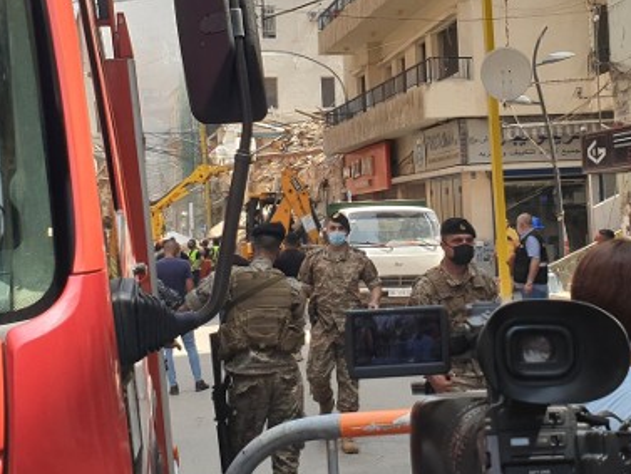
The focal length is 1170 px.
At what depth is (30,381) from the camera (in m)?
2.25

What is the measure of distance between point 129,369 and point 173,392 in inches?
409

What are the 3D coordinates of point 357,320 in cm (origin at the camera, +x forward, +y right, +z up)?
(217, 8, -15)

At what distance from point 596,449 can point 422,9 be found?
30.1m

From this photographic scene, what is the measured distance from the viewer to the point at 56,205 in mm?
2535

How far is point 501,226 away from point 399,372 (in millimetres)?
15606

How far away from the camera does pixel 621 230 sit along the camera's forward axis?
17993 mm

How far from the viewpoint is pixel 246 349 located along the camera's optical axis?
273 inches

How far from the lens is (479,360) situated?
5.95 feet

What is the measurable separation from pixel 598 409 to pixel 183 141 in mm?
27033

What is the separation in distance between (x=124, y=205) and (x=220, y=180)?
38388 mm

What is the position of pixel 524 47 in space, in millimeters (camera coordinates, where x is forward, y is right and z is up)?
(28043, 5083, 4601)

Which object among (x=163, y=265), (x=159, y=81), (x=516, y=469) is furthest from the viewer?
(x=159, y=81)

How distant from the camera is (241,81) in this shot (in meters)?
2.77

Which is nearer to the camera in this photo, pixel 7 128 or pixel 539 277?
pixel 7 128

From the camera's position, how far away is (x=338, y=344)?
30.5ft

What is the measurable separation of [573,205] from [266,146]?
22778 mm

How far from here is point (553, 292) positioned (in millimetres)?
16743

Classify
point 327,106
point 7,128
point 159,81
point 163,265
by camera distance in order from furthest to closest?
1. point 327,106
2. point 159,81
3. point 163,265
4. point 7,128

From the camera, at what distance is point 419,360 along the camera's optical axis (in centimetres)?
210

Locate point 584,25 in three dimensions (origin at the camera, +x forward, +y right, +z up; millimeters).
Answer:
(27777, 6515, 5106)

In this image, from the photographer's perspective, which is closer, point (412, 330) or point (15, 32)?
point (412, 330)
